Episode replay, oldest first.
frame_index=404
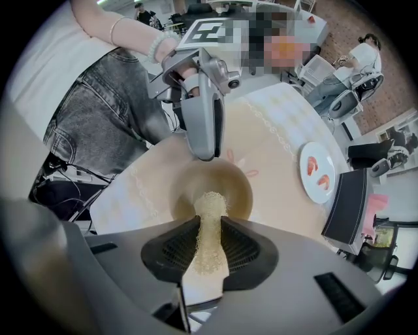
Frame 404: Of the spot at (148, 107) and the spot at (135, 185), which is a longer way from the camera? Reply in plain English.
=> The spot at (148, 107), by depth.
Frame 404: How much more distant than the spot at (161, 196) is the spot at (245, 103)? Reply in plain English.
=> About 42 millimeters further away.
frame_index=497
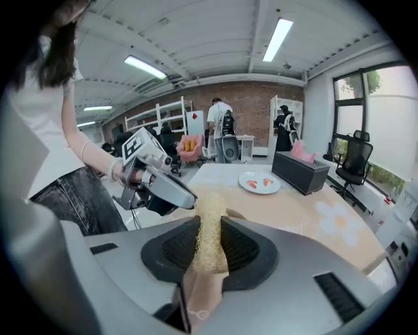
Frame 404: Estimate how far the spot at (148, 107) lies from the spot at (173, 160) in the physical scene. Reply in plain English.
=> Close to 227 millimeters.
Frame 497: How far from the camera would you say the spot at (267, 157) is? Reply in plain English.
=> It's 3349 millimeters away.
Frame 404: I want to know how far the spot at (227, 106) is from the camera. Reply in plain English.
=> That's 218 millimeters.
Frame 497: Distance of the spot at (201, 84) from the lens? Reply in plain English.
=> 2716 millimeters or so.
